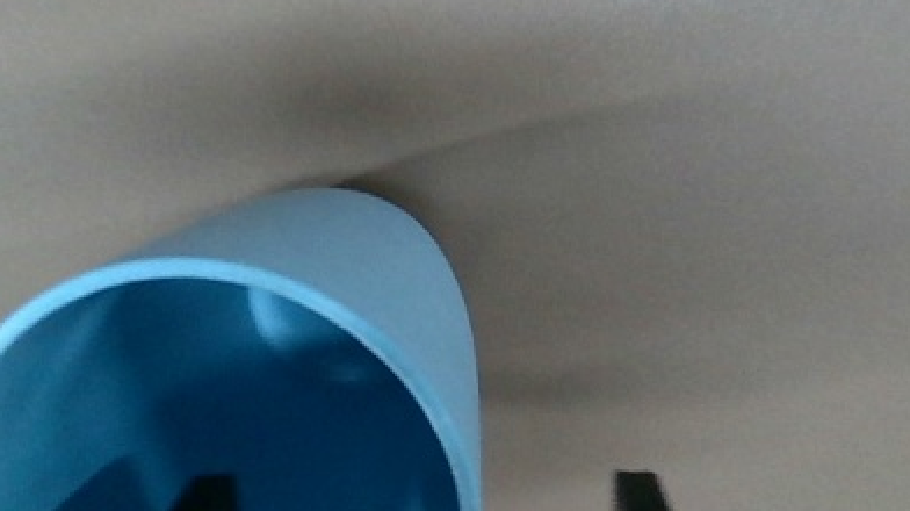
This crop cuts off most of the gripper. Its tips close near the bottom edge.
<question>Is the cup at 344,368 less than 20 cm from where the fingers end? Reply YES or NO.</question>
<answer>YES.</answer>
